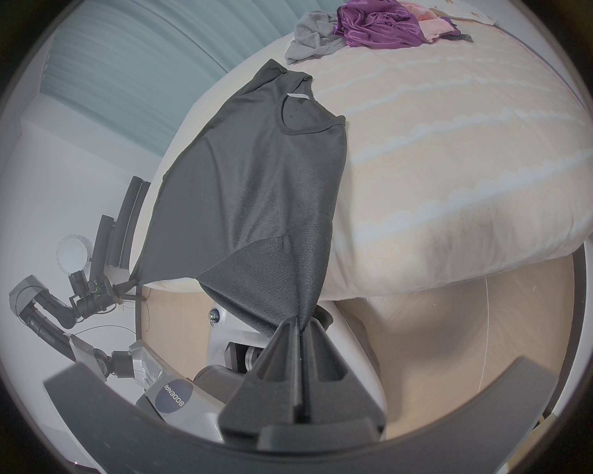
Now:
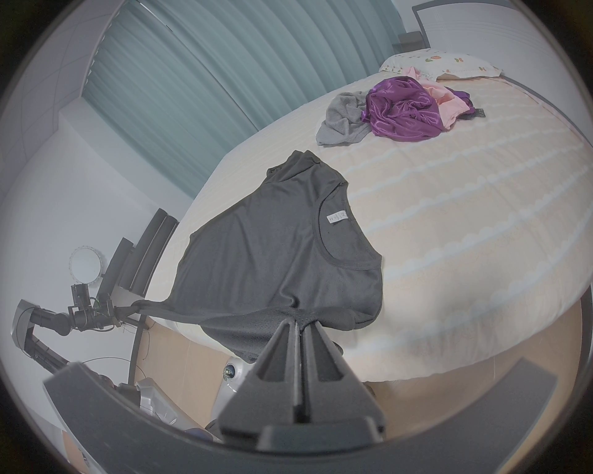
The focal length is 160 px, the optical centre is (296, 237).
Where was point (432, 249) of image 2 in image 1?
[417, 126]
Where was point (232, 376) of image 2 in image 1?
[217, 320]
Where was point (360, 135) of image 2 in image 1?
[333, 48]
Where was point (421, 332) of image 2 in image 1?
[418, 214]
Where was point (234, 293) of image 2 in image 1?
[198, 218]
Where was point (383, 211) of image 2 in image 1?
[356, 99]
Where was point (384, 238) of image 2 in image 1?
[359, 121]
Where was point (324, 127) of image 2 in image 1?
[293, 45]
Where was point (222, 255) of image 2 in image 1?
[188, 186]
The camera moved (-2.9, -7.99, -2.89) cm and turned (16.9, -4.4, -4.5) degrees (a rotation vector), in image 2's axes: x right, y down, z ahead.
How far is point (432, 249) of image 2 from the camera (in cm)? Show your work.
Match in image 1: (417, 126)
Lens distortion: too large to triangulate
Depth ≈ 16.2 cm
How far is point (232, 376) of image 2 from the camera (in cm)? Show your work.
Match in image 1: (217, 320)
Lens distortion: too large to triangulate
Depth ≈ 35.0 cm
